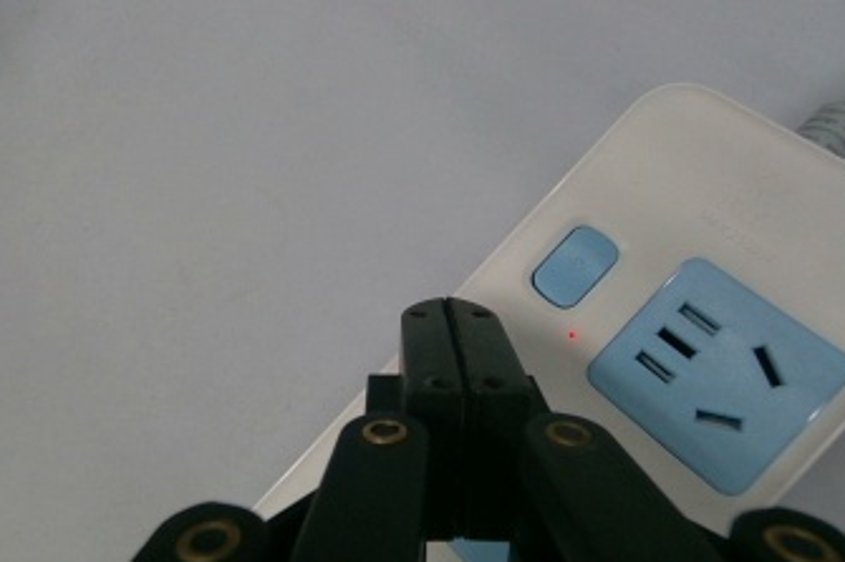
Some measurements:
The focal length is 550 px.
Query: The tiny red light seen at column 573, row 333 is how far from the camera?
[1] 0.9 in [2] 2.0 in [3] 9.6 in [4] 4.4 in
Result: 4
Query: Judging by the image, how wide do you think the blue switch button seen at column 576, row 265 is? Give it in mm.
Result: 12 mm
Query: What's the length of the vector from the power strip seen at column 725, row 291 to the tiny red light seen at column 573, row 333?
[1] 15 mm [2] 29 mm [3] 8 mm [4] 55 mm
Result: 2
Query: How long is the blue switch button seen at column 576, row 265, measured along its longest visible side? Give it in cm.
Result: 1.8 cm
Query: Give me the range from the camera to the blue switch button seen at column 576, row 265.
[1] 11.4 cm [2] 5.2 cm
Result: 1
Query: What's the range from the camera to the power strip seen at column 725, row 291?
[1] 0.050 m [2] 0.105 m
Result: 2
